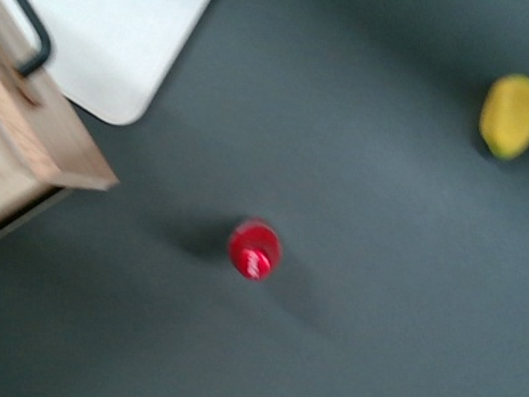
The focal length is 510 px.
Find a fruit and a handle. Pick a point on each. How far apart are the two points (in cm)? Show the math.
Fruit: pixel (512, 116), depth ≈ 55.5 cm
Handle: pixel (43, 40), depth ≈ 34.0 cm
Gap in the image plane ≈ 42.8 cm
Depth gap = 55.5 - 34.0 = 21.5 cm
Distance = √(gap in the image plane² + depth gap²) = √(42.8² + 21.5²) = 47.9 cm
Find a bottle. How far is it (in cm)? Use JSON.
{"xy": [254, 250], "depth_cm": 45.5}
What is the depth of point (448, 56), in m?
0.578
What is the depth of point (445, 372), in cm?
65.0
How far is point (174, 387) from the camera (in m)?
0.663
